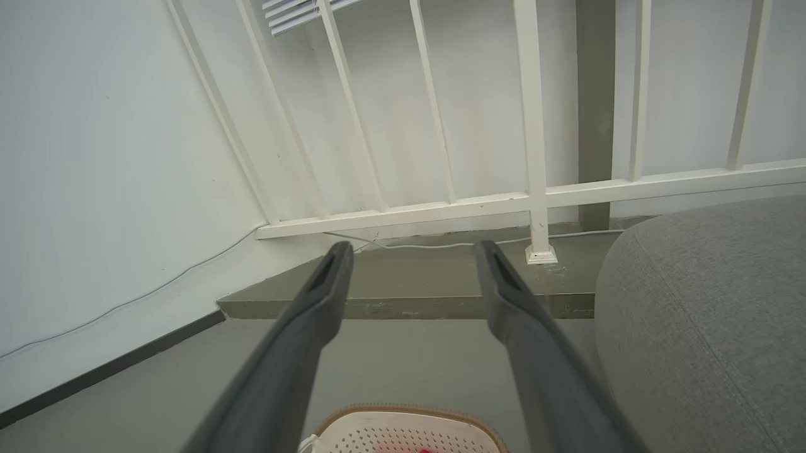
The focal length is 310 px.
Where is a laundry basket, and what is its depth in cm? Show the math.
Pixel: (368, 428)
Edge pixels: (317, 428), (492, 428)
Size in pixels = 492 − 317 = 175 px
True size ≈ 24.8 cm
Distance from the camera = focal length × true size / size in pixels = 310 × 24.8 / 175 = 43.9 cm
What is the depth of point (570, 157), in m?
0.884
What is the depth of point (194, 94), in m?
0.798
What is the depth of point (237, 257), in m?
0.980
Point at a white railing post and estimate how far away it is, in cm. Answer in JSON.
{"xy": [541, 255], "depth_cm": 76.0}
